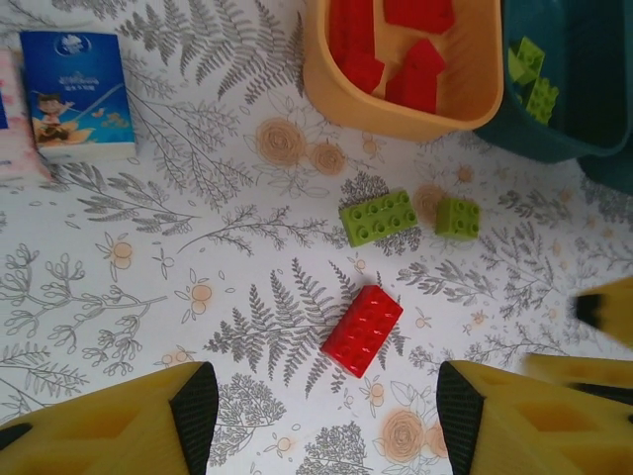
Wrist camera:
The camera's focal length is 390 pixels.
Question: If a scanner read this picture from top to bottom, which of the small lime-green brick at <457, 217> or the blue-and-white packet at <77, 94> would get scanned first?
Answer: the blue-and-white packet

Question: Which way, right or left in the camera's view, would the long lime-green brick at <378, 217> move if kicked on the side turned toward the blue-and-white packet at <77, 94>?
Answer: right

Question: In standard image coordinates, where y grows downward, which of the long lime-green brick at <378, 217> or the blue-and-white packet at <77, 94> has the smaller y value?
Answer: the blue-and-white packet

Question: Which side of the long lime-green brick at <378, 217>, left or right in the camera view, faces away from the blue-and-white packet at <77, 94>?
Answer: right

